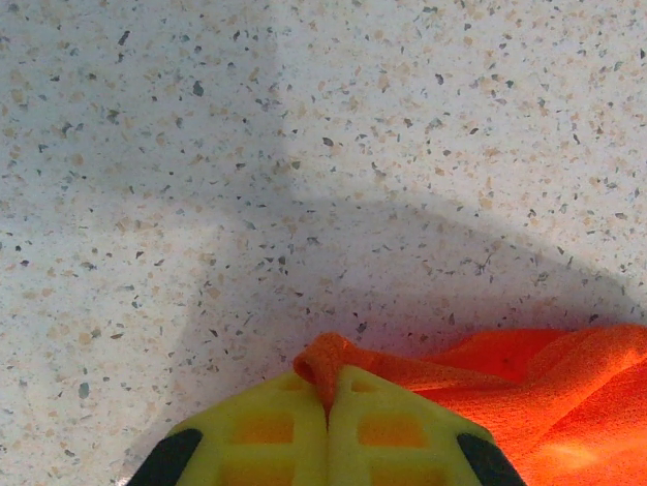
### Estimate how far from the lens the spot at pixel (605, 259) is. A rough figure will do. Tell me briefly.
Somewhere near 6 inches.

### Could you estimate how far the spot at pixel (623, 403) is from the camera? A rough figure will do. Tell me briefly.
Somewhere near 5 inches.

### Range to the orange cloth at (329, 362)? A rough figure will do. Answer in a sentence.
I'd estimate 3 inches.

